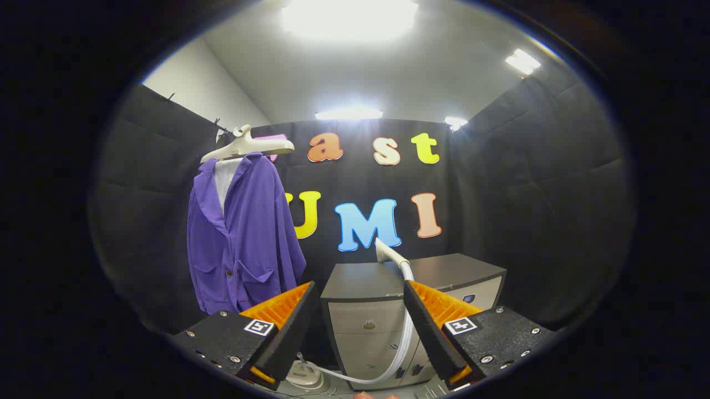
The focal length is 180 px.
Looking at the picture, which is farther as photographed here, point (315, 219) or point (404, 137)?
point (404, 137)

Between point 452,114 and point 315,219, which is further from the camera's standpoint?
point 452,114

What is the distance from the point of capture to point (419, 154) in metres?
1.122

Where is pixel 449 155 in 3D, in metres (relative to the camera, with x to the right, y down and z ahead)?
(0.616, -0.407, 1.127)

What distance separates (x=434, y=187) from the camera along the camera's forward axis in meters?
1.074

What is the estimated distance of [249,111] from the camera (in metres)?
2.122

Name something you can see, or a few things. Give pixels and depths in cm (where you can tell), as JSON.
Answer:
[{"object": "cabinet", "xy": [360, 282], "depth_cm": 44.7}, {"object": "purple jacket", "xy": [241, 233], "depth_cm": 39.0}, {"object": "hanger", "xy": [247, 147]}]

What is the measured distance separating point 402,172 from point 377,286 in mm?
847

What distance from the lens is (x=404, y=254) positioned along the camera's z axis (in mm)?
975

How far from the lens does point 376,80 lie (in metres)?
2.013

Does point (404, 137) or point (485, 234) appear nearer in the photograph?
point (485, 234)

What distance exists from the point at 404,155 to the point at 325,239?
2.520 ft

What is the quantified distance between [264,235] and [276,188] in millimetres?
152

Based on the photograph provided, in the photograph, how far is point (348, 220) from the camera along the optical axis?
1.007 meters

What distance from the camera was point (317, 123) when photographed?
1.132 meters

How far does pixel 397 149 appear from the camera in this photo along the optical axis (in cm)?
112.7

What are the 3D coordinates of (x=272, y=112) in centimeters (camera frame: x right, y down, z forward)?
(-164.0, -199.5, 265.5)

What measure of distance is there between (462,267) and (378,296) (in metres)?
0.292
